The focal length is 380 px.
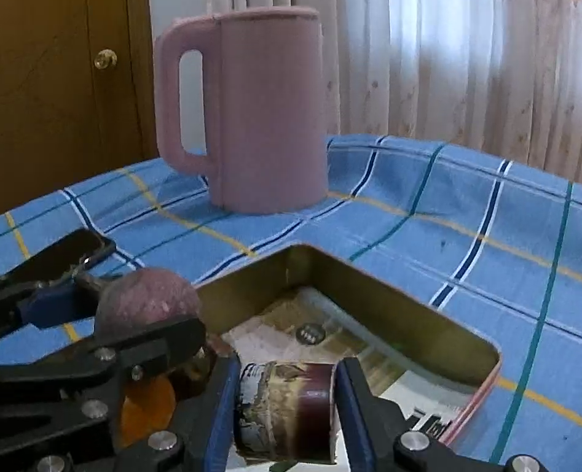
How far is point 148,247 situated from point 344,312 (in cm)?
19.8

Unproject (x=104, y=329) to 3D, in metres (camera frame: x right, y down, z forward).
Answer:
(-0.076, 0.037, 0.136)

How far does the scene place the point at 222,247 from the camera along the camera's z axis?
12.98 inches

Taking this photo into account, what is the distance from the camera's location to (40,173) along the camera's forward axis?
897 mm

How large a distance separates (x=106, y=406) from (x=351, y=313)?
0.586ft

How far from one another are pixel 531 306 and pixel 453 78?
1.053 meters

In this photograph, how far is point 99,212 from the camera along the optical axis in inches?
15.30

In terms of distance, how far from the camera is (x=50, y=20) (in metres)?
0.739

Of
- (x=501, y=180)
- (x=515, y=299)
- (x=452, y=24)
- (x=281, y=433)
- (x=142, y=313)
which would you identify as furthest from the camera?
(x=452, y=24)

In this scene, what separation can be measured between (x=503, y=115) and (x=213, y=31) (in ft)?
3.939

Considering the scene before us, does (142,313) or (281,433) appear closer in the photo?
(281,433)

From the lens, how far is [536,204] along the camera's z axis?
0.313 m

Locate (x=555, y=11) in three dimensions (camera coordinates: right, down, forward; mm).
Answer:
(998, -884, 980)

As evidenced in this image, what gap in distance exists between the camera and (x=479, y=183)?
1.158 ft

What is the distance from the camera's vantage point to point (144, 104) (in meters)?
0.965

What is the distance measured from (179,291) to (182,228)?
231 millimetres

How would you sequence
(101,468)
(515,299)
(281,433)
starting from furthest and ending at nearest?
(515,299)
(281,433)
(101,468)

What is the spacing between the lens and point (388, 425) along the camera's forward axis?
0.081 metres

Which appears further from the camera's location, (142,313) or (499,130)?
(499,130)

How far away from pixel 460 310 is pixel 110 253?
11.98 inches

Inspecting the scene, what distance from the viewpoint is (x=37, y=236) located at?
0.341 metres

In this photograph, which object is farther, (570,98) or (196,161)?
(570,98)

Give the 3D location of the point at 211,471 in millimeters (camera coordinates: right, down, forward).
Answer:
(-17, 52, 70)
